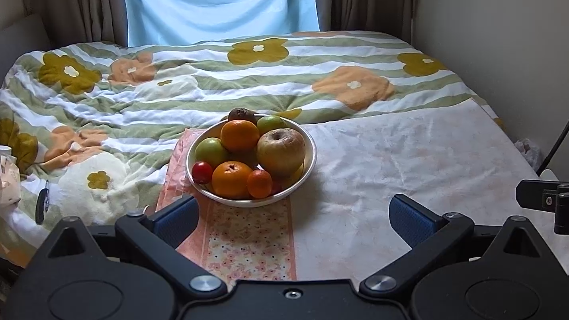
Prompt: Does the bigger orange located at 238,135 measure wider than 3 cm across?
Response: Yes.

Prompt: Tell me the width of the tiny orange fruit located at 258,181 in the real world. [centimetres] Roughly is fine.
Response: Probably around 3 cm.

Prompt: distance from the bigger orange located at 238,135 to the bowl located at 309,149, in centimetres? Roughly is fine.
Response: That's roughly 11 cm.

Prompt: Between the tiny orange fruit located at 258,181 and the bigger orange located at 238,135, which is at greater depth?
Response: the bigger orange

